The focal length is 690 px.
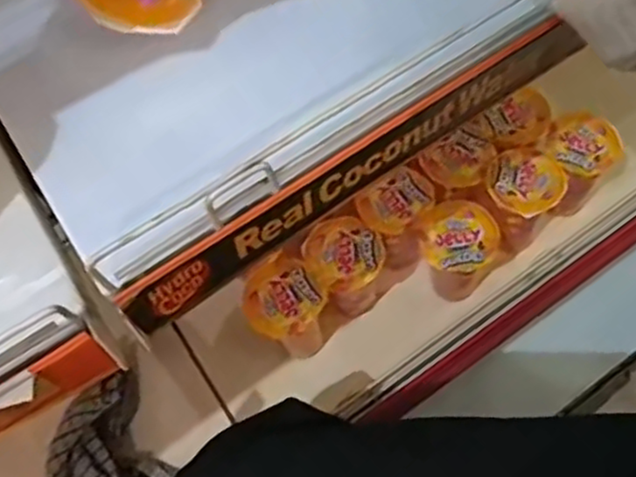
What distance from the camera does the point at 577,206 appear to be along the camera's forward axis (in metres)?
0.708

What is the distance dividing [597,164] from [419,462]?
324 millimetres

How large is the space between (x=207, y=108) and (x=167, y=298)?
0.119 meters

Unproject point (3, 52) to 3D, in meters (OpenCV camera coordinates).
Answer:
(-0.191, -0.114, 0.447)

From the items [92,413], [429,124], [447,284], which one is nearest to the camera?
[429,124]

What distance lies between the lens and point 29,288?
367mm

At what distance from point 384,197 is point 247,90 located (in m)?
0.254

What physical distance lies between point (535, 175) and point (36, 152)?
0.427 m

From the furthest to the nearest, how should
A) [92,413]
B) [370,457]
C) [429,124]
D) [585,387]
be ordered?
[585,387] > [92,413] > [370,457] > [429,124]

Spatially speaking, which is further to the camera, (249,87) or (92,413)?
(92,413)

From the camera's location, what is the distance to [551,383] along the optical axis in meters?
0.951

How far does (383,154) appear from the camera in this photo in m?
0.393

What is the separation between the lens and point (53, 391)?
35.9cm

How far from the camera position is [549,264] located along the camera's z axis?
2.240ft

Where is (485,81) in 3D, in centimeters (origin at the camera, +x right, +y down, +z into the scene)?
(9.9, -9.1, 39.7)

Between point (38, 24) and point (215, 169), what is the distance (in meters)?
0.160

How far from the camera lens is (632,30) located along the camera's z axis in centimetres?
29.7

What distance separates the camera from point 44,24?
0.453 metres

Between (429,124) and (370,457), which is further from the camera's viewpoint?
(370,457)

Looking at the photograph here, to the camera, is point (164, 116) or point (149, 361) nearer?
point (164, 116)

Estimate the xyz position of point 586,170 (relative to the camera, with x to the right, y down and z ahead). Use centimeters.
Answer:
(25.2, -6.4, 62.5)

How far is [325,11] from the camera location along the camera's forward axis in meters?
0.431

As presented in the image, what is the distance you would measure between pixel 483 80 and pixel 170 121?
0.184 m
